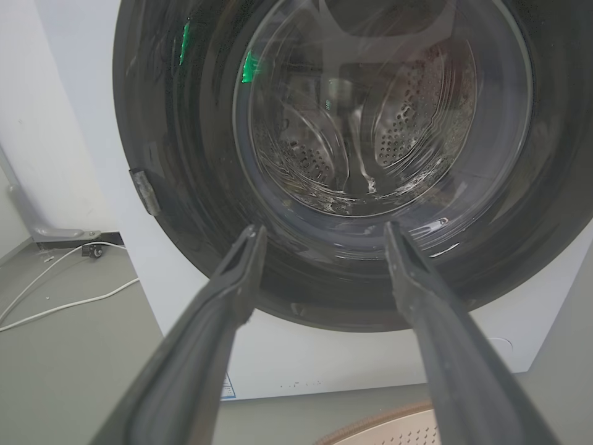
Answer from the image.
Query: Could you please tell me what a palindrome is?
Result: A palindrome is a word or phrase that reads the same forwards and backwards, such as "level".
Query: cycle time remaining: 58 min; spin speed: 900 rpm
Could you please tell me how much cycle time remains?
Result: There are 58 minutes of cycle time remaining.
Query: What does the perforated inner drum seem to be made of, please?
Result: Shiny metal, probably stainless steel
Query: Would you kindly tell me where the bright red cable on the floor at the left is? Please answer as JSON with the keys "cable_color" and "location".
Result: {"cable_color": "white, not bright red", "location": "on the floor at the left"}
Query: Which has the larger distance to the camera, the spot at (566, 260) or the spot at (124, 101)? Reply in plain English.
Result: Of the spot at (566, 260) and the spot at (124, 101), the one farther from the camera is the spot at (566, 260).
Query: What's the z-distance of the washing machine door located at (580, 154) from the camera? Reply in plain English.
Result: The washing machine door located at (580, 154) is at a depth of 269 mm.
Query: Is the spot at (353, 357) less than 230 mm away from where the picture was taken? Return a boolean.
Result: False
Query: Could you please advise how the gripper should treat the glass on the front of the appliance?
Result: Please touch the glass gently and avoid knocking or scraping it with the hard gripper fingers.
